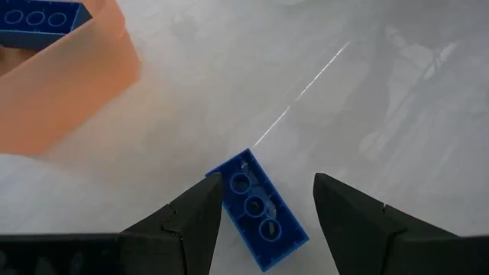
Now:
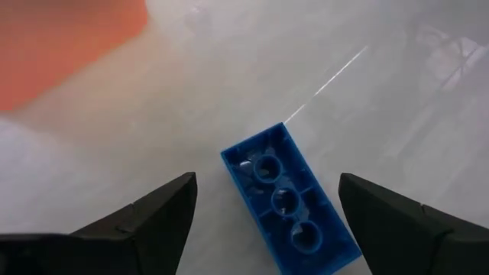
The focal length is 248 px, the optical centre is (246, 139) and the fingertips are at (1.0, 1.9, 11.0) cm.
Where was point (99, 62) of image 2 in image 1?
[105, 105]
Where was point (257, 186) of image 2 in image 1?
[235, 196]
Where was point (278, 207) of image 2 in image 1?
[249, 211]
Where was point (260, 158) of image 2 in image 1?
[234, 176]
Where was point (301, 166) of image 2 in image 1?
[264, 179]
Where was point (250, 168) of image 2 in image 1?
[227, 183]
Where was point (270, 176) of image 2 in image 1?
[244, 188]
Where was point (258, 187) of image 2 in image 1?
[235, 197]
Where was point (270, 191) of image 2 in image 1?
[243, 200]
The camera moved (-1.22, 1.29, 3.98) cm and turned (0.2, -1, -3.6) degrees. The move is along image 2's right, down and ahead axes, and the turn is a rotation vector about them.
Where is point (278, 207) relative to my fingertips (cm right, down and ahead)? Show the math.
Same point in image 1: (249, 211)
Lens distortion: small
Corrected for the turn = (249, 211) rotated by (-0.2, 1, 3.6) degrees = (249, 212)
Shift in x = 249 - 278 = -29 px
Pixels from centre = 249 - 246 = 3 px
Depth = (focal length * move right - pixels from centre * move ahead) / shift = (248 * (-1.22) - 3 * 3.98) / (-29) = (-302.56 - 11.94) / (-29) = -314.5 / (-29) = 10.8 cm
Right of the camera = (x - centre x) * depth / focal length = (278 - 246) * 10.8 / 248 = 1.4 cm
Down from the camera = (y - centre y) * depth / focal length = (207 - 139) * 10.8 / 248 = 3.0 cm
From the fingertips = (right, down, depth) - fingertips = (1.4, 3.0, 10.8) - (1.0, 1.9, 11.0) = (0.4, 1.1, -0.2) cm
Between the fingers? yes
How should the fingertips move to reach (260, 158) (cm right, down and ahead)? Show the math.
Same point in image 1: (234, 176)
Lens distortion: small
Corrected for the turn = (234, 176) rotated by (-0.2, 1, 3.6) degrees = (236, 176)
Shift in x = 236 - 260 = -24 px
Pixels from centre = 236 - 246 = -10 px
Depth = (focal length * move right - pixels from centre * move ahead) / shift = (248 * (-1.22) - (-10) * 3.98) / (-24) = (-302.56 - (-39.8)) / (-24) = -262.76 / (-24) = 10.9 cm
Right of the camera = (x - centre x) * depth / focal length = (260 - 246) * 10.9 / 248 = 0.6 cm
Down from the camera = (y - centre y) * depth / focal length = (158 - 139) * 10.9 / 248 = 0.8 cm
From the fingertips = (right, down, depth) - fingertips = (0.6, 0.8, 10.9) - (1.0, 1.9, 11.0) = (-0.4, -1.1, -0.1) cm
Between the fingers? maybe
